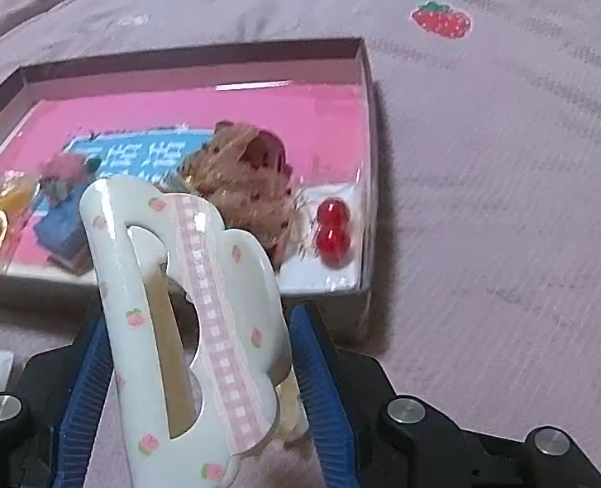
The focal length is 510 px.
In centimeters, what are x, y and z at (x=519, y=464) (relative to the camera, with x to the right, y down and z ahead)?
(3.8, 3.7, 7.4)

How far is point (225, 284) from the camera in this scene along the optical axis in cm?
10.7

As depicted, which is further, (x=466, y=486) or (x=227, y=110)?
(x=227, y=110)

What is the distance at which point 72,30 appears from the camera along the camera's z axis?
480mm

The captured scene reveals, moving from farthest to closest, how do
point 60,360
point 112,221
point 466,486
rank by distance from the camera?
point 112,221
point 60,360
point 466,486

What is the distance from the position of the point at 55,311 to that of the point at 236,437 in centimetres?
18.6

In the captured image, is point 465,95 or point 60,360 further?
point 465,95

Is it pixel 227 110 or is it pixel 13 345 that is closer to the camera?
pixel 13 345

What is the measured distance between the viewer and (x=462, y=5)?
0.441 meters

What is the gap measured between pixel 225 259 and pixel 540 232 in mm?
210

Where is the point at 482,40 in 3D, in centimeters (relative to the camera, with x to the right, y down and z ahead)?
(16.3, -16.7, 39.4)

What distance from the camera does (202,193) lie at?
0.250 metres

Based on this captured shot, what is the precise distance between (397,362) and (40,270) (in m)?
0.204

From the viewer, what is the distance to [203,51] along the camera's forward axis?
370 mm

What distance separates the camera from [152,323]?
0.324 feet

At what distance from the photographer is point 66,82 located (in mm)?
393

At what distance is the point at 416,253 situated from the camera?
0.260m

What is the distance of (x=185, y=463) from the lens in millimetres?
90

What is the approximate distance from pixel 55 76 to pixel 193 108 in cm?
14.1

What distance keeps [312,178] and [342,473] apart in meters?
0.242

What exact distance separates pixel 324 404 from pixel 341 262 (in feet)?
0.535

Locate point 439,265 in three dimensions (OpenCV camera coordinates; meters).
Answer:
(0.071, 0.012, 0.254)

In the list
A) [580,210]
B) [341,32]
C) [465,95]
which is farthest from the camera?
[341,32]
